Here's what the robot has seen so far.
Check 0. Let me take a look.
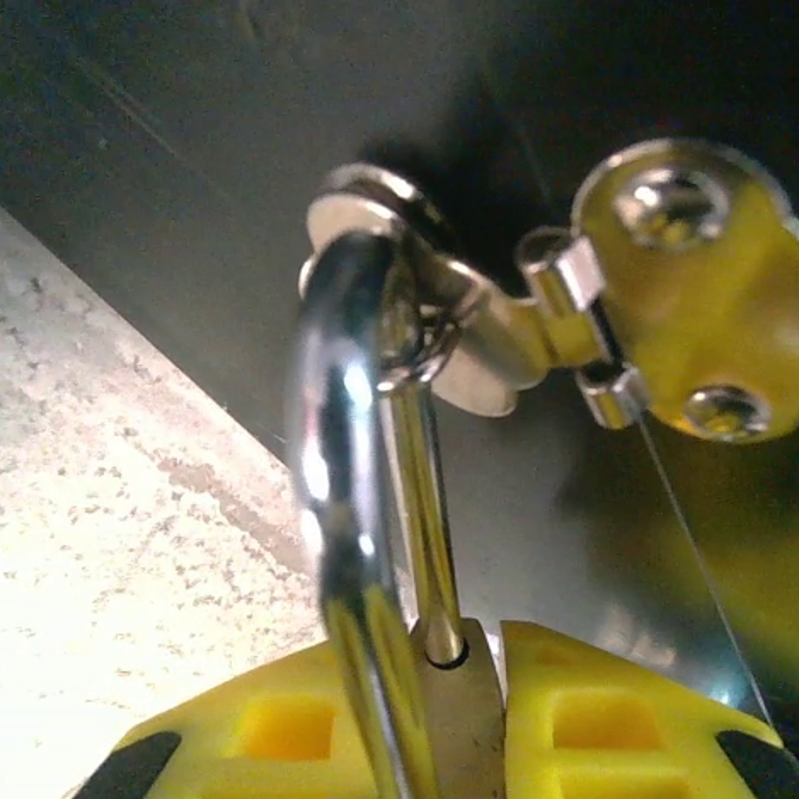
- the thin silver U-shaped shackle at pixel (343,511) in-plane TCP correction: left by 0.7 cm; up by 4.4 cm
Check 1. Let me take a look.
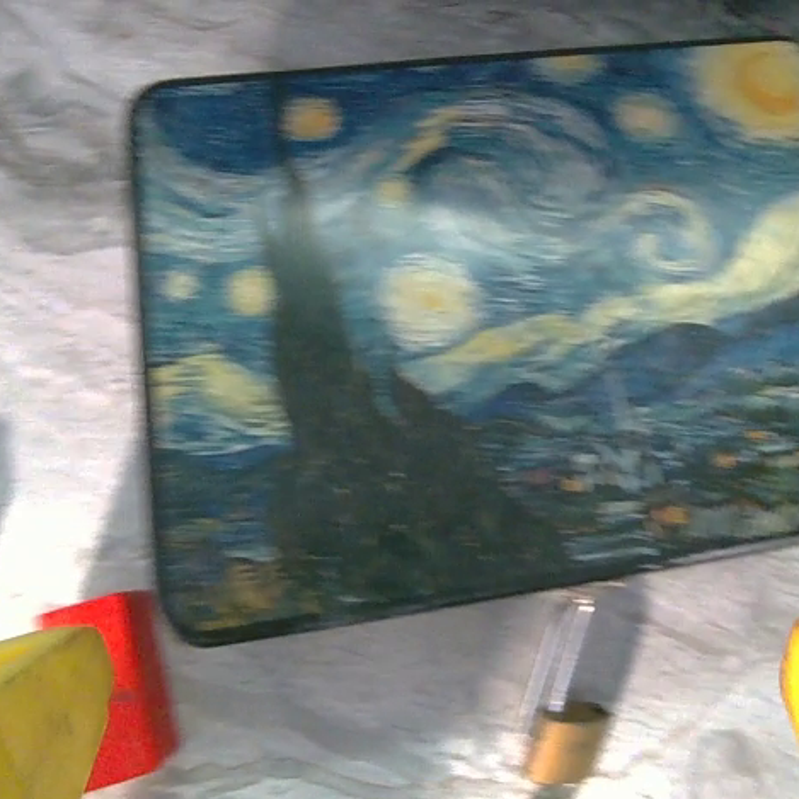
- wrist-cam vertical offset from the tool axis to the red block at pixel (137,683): down by 10.7 cm
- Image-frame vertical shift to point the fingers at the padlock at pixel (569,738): down
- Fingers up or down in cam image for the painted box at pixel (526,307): up
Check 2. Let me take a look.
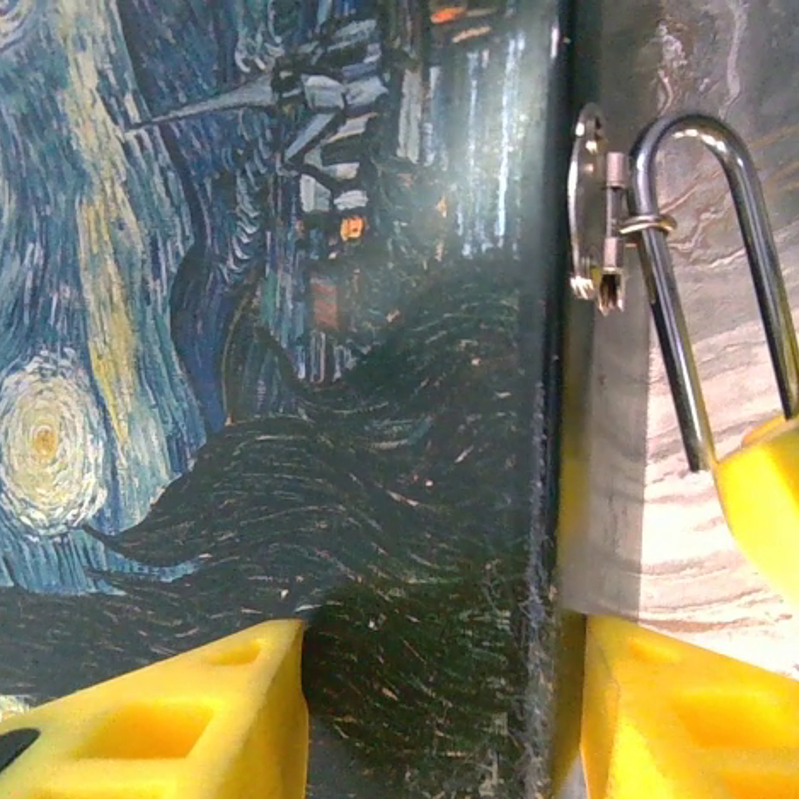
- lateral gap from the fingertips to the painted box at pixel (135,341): left by 4.6 cm
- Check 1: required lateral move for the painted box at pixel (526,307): right
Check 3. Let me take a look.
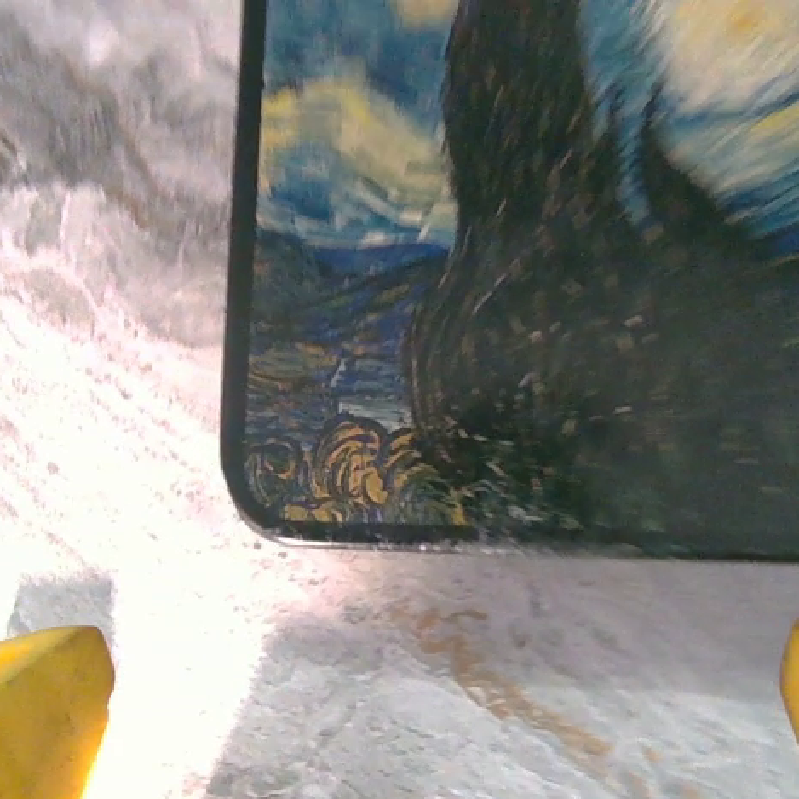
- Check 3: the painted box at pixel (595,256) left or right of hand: right
